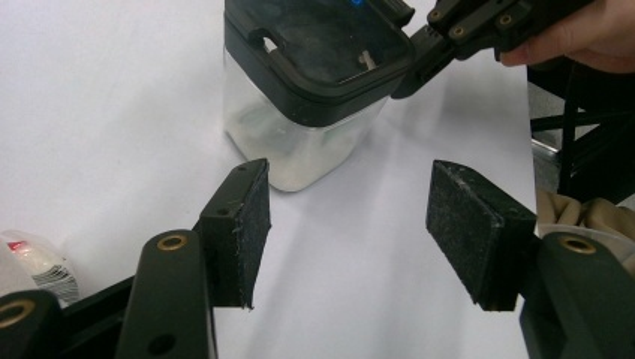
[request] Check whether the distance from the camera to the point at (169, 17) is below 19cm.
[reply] No.
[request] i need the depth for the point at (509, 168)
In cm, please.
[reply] 25.4cm.
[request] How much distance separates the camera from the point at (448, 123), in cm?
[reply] It's about 26.0cm away.
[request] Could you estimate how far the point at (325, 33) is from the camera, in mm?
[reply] 142mm or so.
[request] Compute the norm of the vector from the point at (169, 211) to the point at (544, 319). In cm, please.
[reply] It comes to 16.6cm.
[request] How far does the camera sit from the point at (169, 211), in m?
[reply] The point at (169, 211) sits about 0.174m away.
